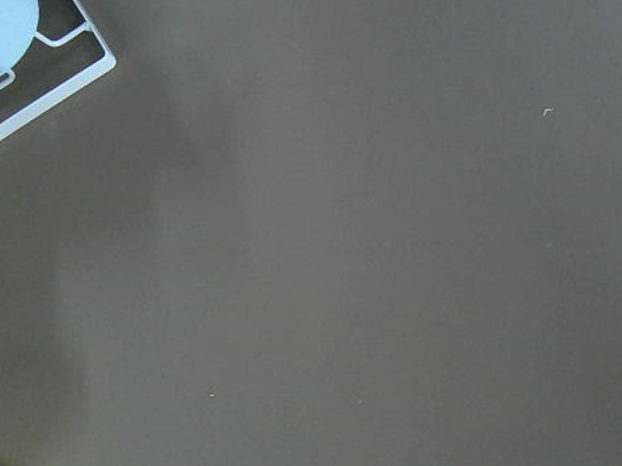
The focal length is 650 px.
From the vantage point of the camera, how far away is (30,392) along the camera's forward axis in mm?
396

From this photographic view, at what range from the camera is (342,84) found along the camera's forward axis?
399 mm

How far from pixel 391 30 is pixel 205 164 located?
13.9 centimetres

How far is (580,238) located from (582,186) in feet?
0.102

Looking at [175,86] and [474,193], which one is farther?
[175,86]

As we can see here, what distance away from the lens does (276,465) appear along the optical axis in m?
0.376

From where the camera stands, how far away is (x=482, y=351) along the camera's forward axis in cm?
37.2

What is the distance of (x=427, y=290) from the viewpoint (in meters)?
0.379

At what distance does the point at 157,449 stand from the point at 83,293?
103mm

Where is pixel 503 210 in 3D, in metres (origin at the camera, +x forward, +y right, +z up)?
(0.380, 0.114, 0.013)

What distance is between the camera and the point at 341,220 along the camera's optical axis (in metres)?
0.389

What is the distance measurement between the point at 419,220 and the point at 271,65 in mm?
131

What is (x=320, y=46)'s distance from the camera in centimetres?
40.4

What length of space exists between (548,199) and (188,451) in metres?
0.259

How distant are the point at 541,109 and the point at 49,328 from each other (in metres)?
0.322

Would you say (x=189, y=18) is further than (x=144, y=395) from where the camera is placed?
Yes

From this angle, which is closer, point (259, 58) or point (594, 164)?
point (594, 164)

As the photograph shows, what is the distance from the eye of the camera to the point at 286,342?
0.384 m

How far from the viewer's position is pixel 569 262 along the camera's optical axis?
373 millimetres

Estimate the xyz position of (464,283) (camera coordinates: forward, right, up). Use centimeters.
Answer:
(37.8, 9.0, -3.0)

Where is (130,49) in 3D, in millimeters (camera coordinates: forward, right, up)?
(415, -110, 112)
